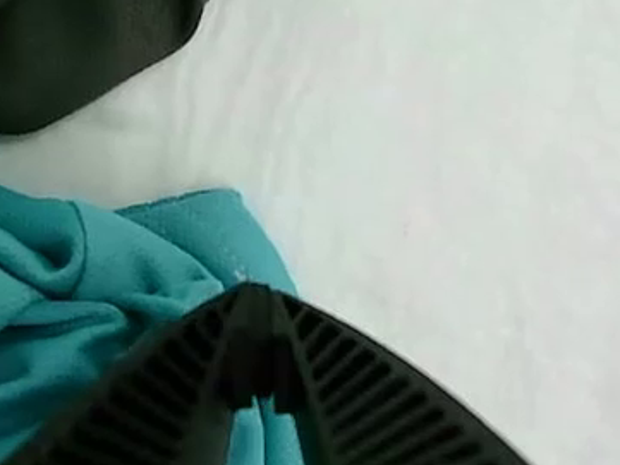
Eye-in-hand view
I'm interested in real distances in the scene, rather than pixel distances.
How distant is pixel x=270, y=232 from pixel x=418, y=189? Answer in a sentence. -> The segment joining pixel x=418, y=189 and pixel x=270, y=232 has a length of 3.4cm.
What is the distance between pixel x=57, y=96 and pixel x=495, y=115, measured point to point? Answer in a sentence. -> The segment joining pixel x=57, y=96 and pixel x=495, y=115 has a length of 9.6cm.
From the camera, how far is pixel x=572, y=299? Answer in a sentence. -> Seen from the camera, pixel x=572, y=299 lies at a depth of 16.7cm.
Is it pixel x=495, y=115 or pixel x=225, y=356 that's farther from the camera? Answer in a sentence. -> Between pixel x=495, y=115 and pixel x=225, y=356, the greater distance from the camera belongs to pixel x=495, y=115.
Please report the distance between the lens and pixel x=270, y=232. Tell me briefly. -> The distance from the camera to pixel x=270, y=232 is 17.0cm.
Guess how far pixel x=418, y=189 is from the lens. Tell me briefly. -> Pixel x=418, y=189 sits 17.1cm from the camera.
How far off is pixel x=225, y=356 from pixel x=368, y=292? Tell me briefly. -> Between pixel x=368, y=292 and pixel x=225, y=356, the distance is 6.3cm.
